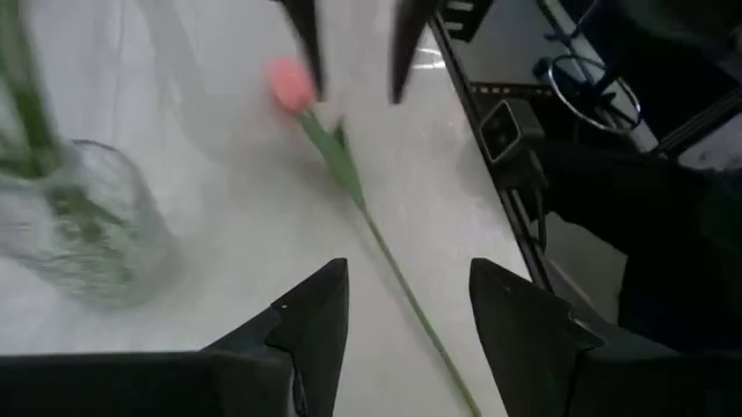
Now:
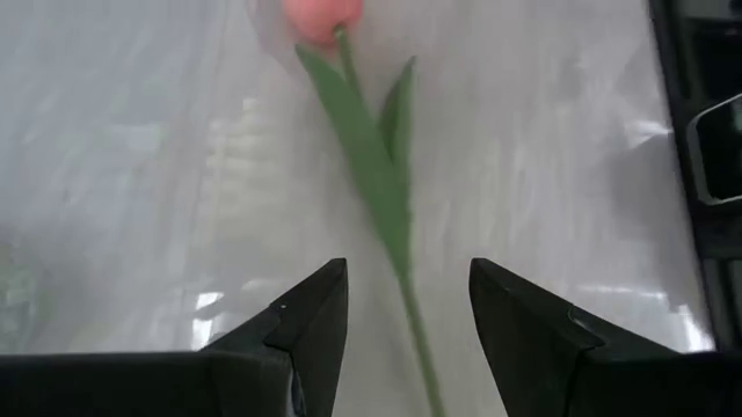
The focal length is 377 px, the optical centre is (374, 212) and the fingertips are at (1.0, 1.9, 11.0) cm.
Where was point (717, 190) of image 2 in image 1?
[494, 156]
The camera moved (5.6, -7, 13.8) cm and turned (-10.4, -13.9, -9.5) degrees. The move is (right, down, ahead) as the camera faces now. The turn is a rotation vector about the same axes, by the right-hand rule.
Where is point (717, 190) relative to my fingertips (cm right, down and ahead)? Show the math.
In image 1: (494, 156)
Lens distortion: small
Corrected for the turn = (494, 156) rotated by (10.4, 13.9, 9.5) degrees = (629, 105)
Disparity in x = 629 - 717 = -88 px
Pixels from centre = 629 - 374 = 255 px
Depth = (focal length * move right - pixels from centre * move ahead) / disparity = (377 * 5.6 - 255 * 13.8) / (-88) = (2111.2 - 3519) / (-88) = -1407.8 / (-88) = 16.0 cm
Right of the camera ~ 14.8 cm
Down from the camera ~ -0.9 cm
From the fingertips = (right, down, depth) - fingertips = (14.8, -0.9, 16.0) - (1.0, 1.9, 11.0) = (13.8, -2.8, 5.0) cm
Between the fingers? no
